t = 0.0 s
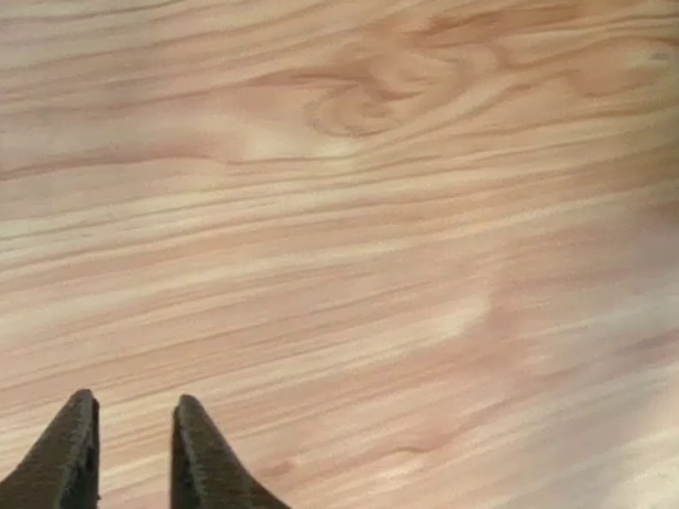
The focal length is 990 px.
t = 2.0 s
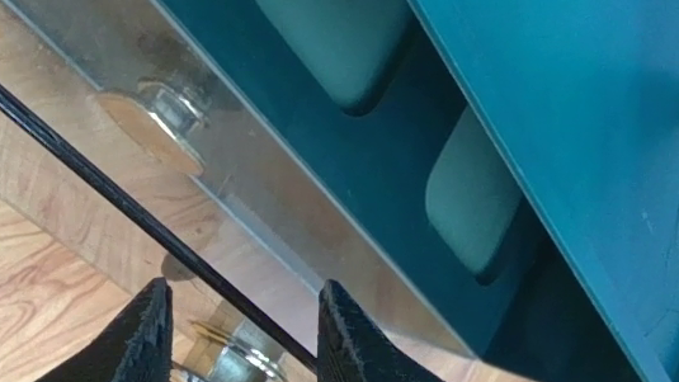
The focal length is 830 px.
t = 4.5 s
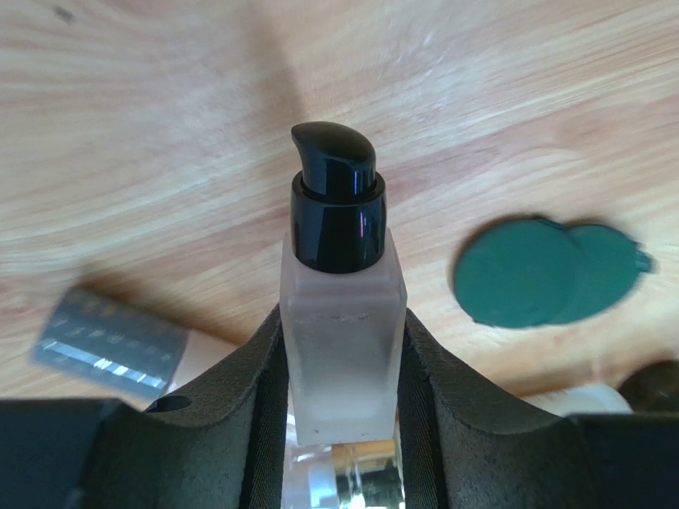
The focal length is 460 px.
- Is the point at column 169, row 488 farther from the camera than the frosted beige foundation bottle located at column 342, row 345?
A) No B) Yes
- A
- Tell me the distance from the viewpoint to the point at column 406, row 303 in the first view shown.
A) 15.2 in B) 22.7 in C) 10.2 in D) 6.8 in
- C
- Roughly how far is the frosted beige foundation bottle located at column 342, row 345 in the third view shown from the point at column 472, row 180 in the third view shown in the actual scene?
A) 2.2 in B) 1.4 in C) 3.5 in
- C
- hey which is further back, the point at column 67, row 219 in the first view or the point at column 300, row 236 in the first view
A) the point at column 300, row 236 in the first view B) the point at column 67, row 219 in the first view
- A
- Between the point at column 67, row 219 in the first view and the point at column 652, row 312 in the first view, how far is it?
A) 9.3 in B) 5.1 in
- A
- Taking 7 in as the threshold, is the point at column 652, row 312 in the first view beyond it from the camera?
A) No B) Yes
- B
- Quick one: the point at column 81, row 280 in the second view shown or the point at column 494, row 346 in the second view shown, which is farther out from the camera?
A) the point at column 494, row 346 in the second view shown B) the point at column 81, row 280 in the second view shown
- A
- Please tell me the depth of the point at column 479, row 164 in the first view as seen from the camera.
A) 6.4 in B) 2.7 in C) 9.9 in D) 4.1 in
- C
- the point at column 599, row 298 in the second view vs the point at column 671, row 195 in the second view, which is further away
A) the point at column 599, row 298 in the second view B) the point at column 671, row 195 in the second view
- B
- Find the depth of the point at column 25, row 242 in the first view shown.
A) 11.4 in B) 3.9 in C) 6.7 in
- C
